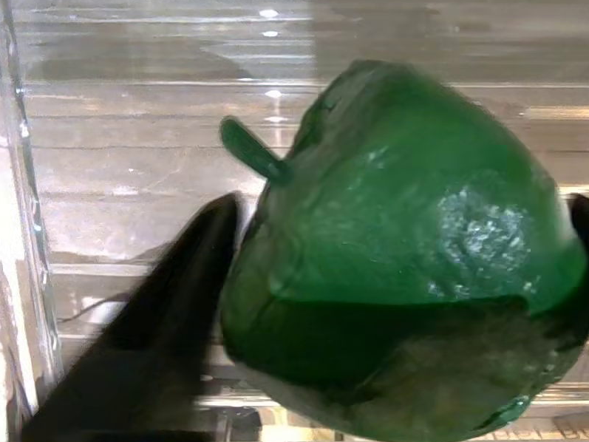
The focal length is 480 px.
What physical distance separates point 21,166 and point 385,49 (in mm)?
177

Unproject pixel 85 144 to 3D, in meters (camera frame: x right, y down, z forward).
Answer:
(-0.095, -0.035, 0.238)

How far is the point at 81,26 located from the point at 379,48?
0.130 meters

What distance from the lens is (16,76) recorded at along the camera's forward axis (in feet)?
0.771

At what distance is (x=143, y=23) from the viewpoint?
0.714ft

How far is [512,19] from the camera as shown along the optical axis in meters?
0.188

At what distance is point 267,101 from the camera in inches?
8.45

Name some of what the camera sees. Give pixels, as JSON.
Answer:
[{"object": "green bell pepper", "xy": [409, 250]}]

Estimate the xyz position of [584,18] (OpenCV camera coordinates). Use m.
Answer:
(0.120, -0.085, 0.182)

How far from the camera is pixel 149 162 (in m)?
0.234

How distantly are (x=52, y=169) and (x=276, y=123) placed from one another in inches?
4.37

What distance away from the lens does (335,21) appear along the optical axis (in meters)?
0.202

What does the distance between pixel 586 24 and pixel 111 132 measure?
0.703 ft

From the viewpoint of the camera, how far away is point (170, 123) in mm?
227

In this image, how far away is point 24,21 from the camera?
0.227 meters
